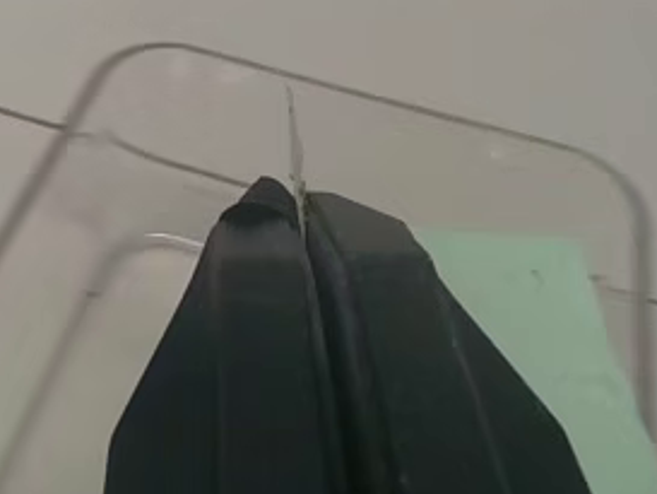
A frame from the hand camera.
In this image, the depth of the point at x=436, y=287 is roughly 8 centimeters.
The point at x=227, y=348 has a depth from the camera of 7 centimeters.
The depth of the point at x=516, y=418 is 7 centimeters.
